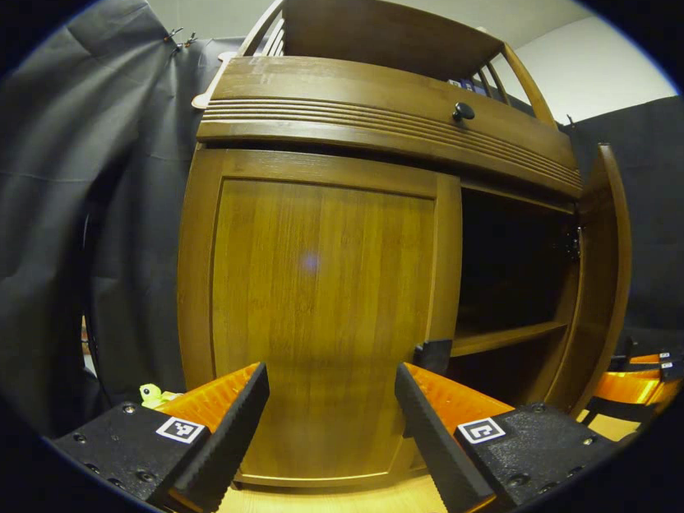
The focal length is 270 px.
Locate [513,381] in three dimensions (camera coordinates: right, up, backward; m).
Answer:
(0.341, -0.282, -0.383)

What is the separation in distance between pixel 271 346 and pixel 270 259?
0.085 metres

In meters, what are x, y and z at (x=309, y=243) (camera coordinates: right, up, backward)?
(-0.027, 0.012, -0.216)

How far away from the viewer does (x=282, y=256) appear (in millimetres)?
211

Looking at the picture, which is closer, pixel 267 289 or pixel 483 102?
pixel 267 289

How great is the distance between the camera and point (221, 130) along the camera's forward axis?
0.642 feet

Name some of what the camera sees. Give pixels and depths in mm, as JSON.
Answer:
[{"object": "shelf", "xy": [507, 336], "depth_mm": 262}, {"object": "small green toy", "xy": [154, 395], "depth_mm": 268}, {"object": "black knob", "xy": [463, 111], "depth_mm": 225}]

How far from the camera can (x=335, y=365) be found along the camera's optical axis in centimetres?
22.0

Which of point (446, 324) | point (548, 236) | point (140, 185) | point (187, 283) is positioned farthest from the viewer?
point (140, 185)

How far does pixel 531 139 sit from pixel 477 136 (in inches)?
4.61

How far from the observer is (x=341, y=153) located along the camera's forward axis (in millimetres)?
227

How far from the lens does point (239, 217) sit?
204 millimetres

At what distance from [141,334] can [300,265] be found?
0.546m

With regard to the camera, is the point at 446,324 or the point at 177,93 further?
the point at 177,93

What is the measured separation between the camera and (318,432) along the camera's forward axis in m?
0.216

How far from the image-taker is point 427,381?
4.95 inches

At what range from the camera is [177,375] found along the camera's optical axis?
0.503 m

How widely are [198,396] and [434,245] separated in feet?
0.754
